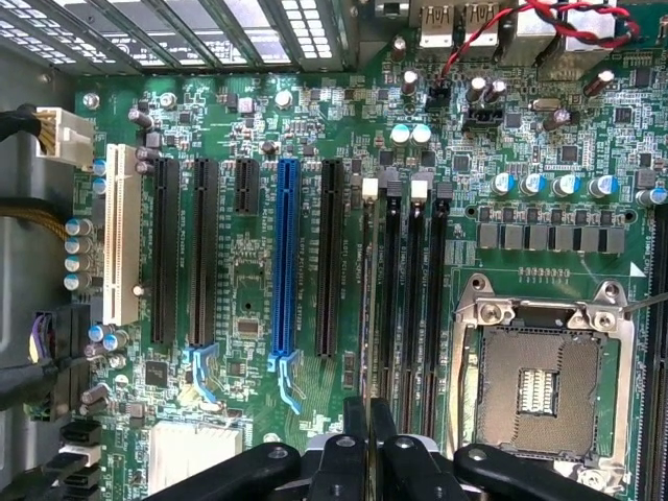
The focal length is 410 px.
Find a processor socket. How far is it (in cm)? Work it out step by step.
Pixel: (539, 380)
Opposite edges: (449, 377), (633, 388)
Apparent size = √((633 − 449)² + (388 − 377)²) = 184 px
Physical size ≈ 7.9 cm
Depth = focal length × physical size ÷ apparent size = 410 × 7.9 ÷ 184 = 17.6 cm
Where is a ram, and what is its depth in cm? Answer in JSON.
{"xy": [367, 312], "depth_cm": 19.0}
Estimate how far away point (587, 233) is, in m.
0.174
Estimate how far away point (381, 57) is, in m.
0.189
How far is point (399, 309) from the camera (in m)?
0.190
